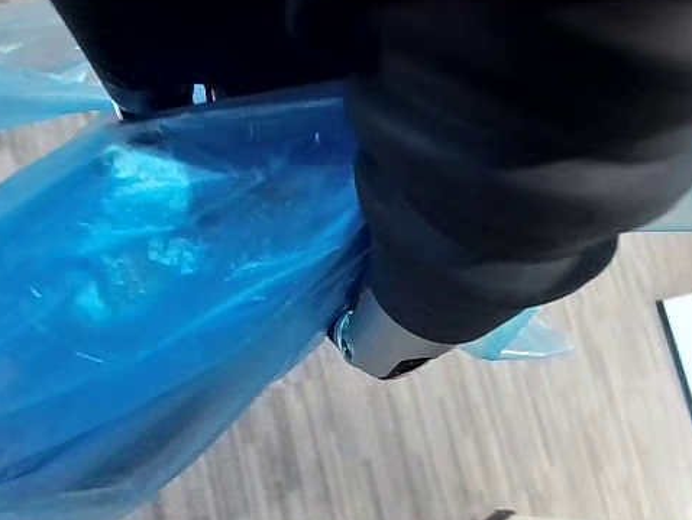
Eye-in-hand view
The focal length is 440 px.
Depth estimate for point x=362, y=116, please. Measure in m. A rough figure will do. Depth: 0.07 m.
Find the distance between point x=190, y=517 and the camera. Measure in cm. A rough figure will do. That's 68 cm.
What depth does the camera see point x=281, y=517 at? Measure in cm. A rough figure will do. Depth: 76 cm.
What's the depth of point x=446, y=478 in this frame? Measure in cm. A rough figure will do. It's about 102 cm away.
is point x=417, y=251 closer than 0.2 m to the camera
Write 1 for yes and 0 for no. 1
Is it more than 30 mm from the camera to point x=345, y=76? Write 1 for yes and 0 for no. 1
